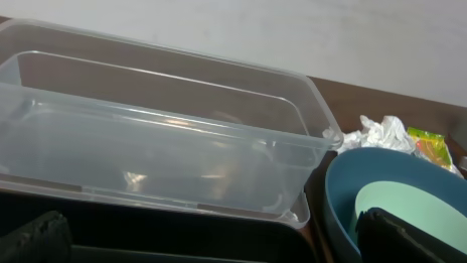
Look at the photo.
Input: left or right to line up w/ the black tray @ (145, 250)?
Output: left
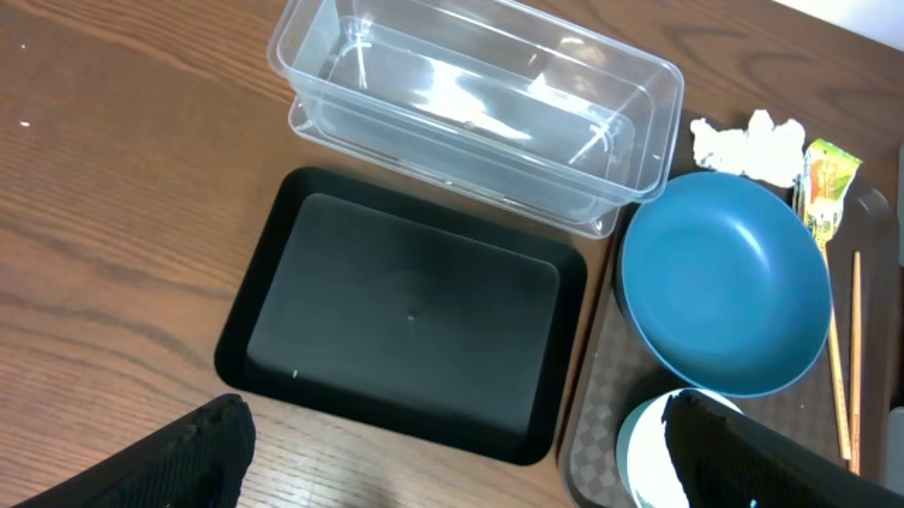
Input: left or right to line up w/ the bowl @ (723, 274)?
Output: right
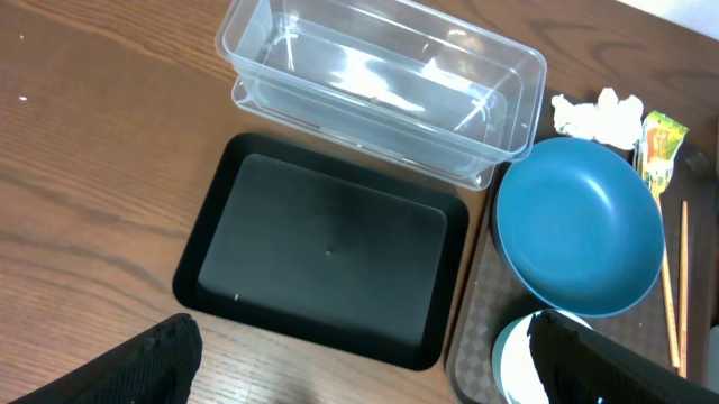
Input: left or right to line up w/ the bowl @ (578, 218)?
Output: right
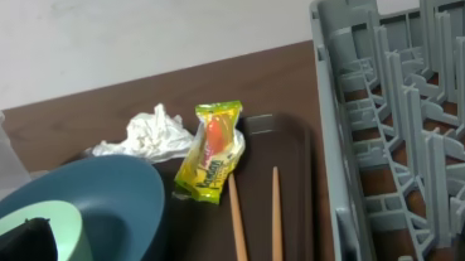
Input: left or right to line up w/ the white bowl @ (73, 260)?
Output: left
